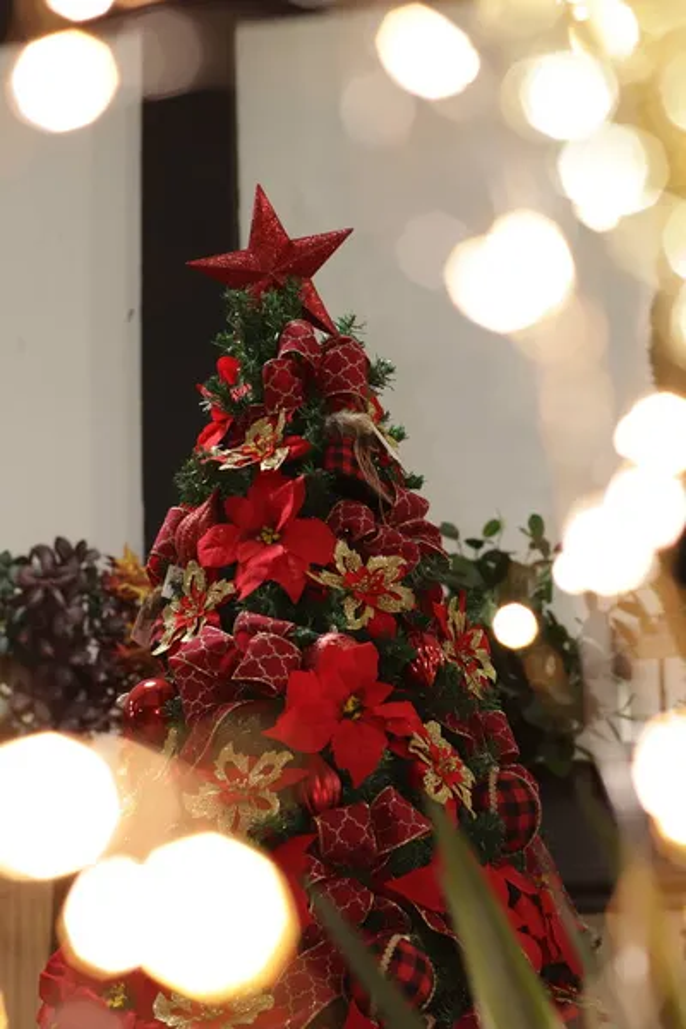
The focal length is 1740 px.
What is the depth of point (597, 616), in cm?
293.7
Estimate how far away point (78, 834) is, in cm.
277.6
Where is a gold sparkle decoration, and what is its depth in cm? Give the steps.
Location: (215, 1016)
Edge pixels: (155, 1014), (273, 1005)
Apparent size = √((273 - 155)² + (1014 - 1005)²) = 118 px
True size ≈ 12.5 cm
Depth = focal length × true size / apparent size = 1740 × 12.5 / 118 = 184.3 cm
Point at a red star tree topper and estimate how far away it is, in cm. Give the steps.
Location: (276, 261)
Edge pixels: (189, 261), (318, 270)
Apparent size = √((318 - 189)² + (270 - 261)²) = 129 px
True size ≈ 16.2 cm
Depth = focal length × true size / apparent size = 1740 × 16.2 / 129 = 218.5 cm
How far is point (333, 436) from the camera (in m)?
2.044
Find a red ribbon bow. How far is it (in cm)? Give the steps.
Location: (234, 662)
Edge pixels: (177, 688), (288, 640)
Apparent size = √((288 - 177)² + (688 - 640)²) = 121 px
True size ≈ 13.5 cm
Depth = focal length × true size / apparent size = 1740 × 13.5 / 121 = 194.1 cm
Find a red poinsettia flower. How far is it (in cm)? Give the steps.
Location: (343, 710)
Edge pixels: (287, 698), (421, 726)
Apparent size = √((421 - 287)² + (726 - 698)²) = 137 px
True size ≈ 14.9 cm
Depth = focal length × true size / apparent size = 1740 × 14.9 / 137 = 189.2 cm
